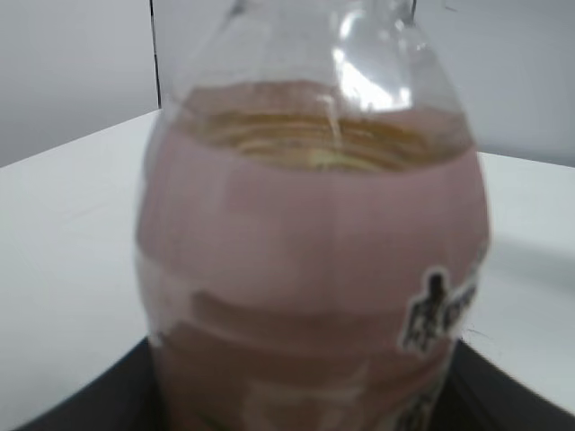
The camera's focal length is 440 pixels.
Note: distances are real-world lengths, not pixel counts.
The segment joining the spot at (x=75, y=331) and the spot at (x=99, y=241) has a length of 8.2 centimeters.
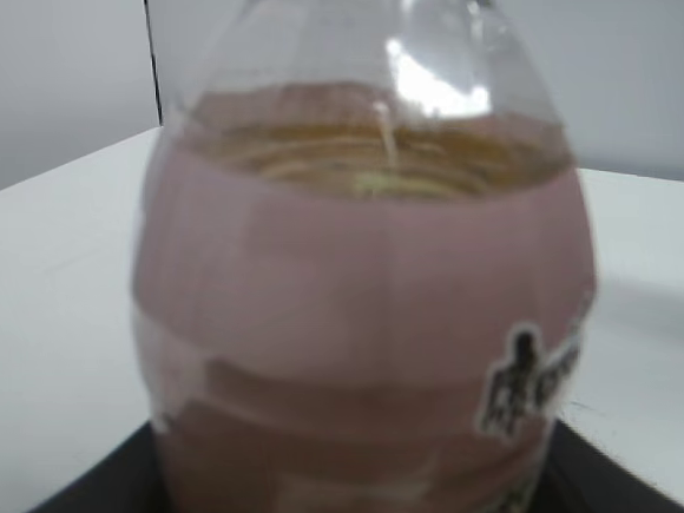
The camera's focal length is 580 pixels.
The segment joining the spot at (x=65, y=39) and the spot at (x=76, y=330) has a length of 34.3 centimeters.
